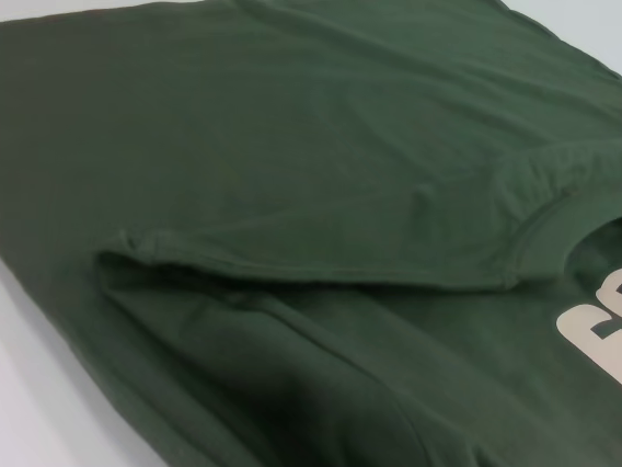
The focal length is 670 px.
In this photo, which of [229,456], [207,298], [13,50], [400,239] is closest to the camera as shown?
[229,456]

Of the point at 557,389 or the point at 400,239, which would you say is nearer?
the point at 557,389

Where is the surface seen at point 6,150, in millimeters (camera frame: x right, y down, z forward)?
(-146, -40, 323)

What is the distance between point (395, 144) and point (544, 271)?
4.67 inches

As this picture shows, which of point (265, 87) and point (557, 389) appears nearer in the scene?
point (557, 389)

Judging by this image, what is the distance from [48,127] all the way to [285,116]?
0.433ft

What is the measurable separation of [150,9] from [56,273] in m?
0.263

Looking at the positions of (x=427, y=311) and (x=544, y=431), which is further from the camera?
(x=427, y=311)

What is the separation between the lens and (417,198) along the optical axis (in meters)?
0.361

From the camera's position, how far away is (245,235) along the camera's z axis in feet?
1.019

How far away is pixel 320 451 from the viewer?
22.5 centimetres

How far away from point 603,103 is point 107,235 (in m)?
0.387

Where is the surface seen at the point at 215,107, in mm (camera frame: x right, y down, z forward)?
(-56, -73, 391)

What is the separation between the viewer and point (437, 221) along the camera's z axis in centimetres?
34.9

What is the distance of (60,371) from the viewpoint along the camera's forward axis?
23.7cm

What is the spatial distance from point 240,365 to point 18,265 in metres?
0.100

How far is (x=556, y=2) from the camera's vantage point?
677mm

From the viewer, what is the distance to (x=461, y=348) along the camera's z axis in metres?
0.284

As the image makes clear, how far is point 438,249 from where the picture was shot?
0.331 metres

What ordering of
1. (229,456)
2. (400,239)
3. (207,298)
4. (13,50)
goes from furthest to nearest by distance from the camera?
(13,50), (400,239), (207,298), (229,456)

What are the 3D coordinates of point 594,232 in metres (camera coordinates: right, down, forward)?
(0.156, 0.000, 0.371)

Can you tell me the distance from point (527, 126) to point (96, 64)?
279mm

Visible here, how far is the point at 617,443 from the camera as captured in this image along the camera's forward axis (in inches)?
10.33
